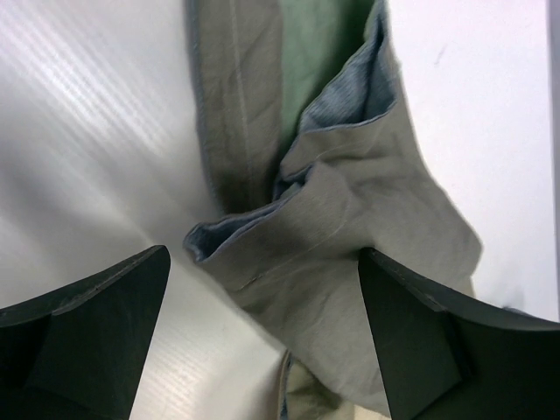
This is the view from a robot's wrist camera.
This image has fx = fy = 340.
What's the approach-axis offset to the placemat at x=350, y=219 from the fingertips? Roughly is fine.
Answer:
12 mm.
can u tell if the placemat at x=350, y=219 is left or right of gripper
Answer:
Right.
